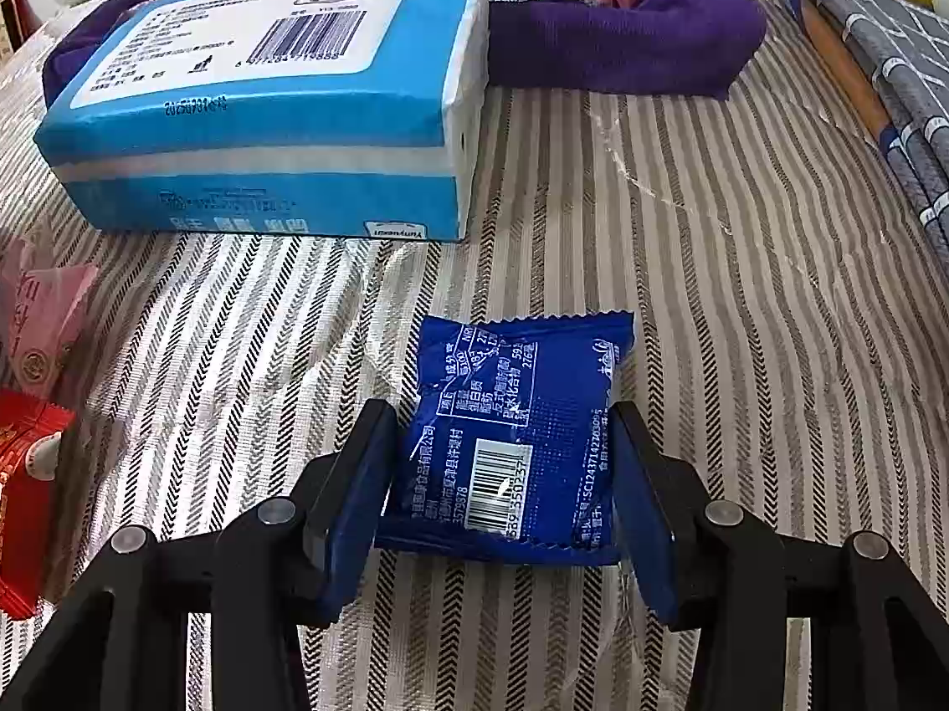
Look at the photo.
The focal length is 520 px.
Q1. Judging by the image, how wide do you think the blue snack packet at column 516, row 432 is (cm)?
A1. 4.3 cm

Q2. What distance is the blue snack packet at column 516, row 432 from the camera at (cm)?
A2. 10.6 cm

